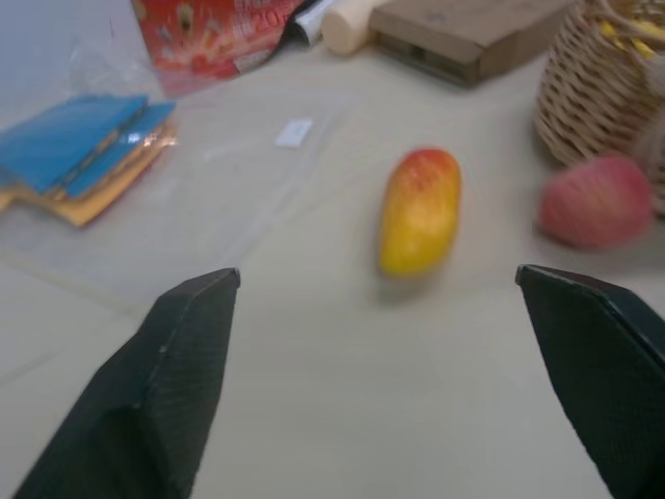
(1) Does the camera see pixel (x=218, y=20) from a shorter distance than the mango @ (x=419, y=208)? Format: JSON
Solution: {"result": false}
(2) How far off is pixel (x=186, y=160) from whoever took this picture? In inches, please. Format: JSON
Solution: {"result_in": 16.4}
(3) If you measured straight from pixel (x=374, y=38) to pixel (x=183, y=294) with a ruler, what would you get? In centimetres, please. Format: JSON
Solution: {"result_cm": 56.0}
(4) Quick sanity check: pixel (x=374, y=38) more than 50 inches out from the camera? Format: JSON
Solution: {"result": false}
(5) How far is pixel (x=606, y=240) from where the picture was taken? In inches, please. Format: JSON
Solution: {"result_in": 9.7}
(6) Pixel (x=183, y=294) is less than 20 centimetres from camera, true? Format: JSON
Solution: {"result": true}
